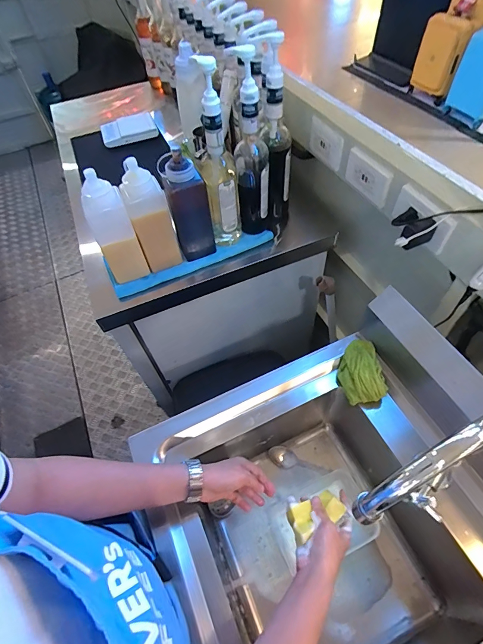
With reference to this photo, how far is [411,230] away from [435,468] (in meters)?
0.429

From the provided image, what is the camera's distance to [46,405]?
1.514 meters

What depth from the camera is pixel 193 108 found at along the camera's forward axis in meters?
0.963

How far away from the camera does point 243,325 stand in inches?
39.90

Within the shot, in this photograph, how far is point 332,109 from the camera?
92.1cm

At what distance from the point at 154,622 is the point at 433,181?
105.2 cm

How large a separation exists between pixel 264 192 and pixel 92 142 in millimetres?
797

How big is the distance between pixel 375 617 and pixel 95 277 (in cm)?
192.6

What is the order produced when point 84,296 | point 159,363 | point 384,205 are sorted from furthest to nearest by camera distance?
point 84,296
point 159,363
point 384,205

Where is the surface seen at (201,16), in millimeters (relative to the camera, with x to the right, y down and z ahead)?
(-104, -805, 903)

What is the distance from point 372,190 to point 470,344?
0.363m

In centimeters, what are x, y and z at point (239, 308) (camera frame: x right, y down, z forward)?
(-0.6, -3.8, 93.4)

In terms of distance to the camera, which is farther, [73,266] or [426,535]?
[73,266]

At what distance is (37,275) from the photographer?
1.997 meters

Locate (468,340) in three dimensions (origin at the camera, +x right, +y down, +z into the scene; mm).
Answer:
(434, 36, 655)

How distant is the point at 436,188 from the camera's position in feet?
2.964

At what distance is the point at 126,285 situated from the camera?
77.7 centimetres

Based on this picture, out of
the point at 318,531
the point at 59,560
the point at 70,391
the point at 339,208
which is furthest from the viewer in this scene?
the point at 70,391

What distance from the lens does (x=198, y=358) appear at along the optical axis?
1045 millimetres

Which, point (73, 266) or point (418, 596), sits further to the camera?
point (73, 266)

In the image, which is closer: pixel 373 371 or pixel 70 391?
pixel 373 371

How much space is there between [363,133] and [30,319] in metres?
1.749

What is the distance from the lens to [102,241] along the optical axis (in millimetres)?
708
